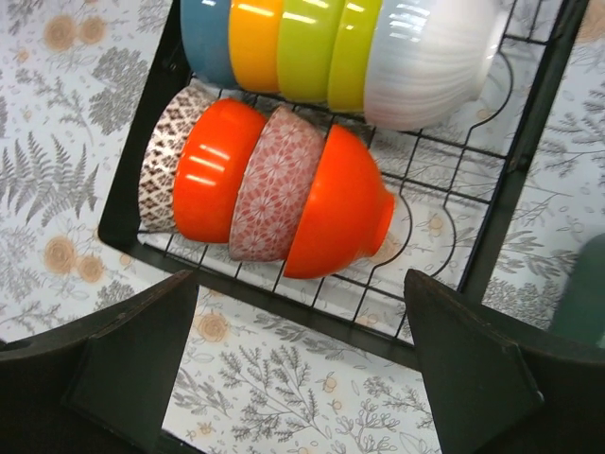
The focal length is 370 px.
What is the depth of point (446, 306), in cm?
10.4
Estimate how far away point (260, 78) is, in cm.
26.2
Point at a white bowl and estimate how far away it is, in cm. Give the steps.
Pixel: (433, 51)
Endpoints: (369, 65), (491, 65)
Size in pixels = 491 - 369 = 122 px
True size ≈ 7.3 cm
Distance = focal length × true size / size in pixels = 370 × 7.3 / 122 = 22.1 cm
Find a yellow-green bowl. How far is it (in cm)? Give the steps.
Pixel: (309, 21)
Endpoints: (278, 44), (332, 52)
Size in pixels = √((332 - 278)² + (52 - 44)²) = 55 px
True size ≈ 3.5 cm
Distance = focal length × true size / size in pixels = 370 × 3.5 / 55 = 23.5 cm
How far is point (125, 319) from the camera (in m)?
0.093
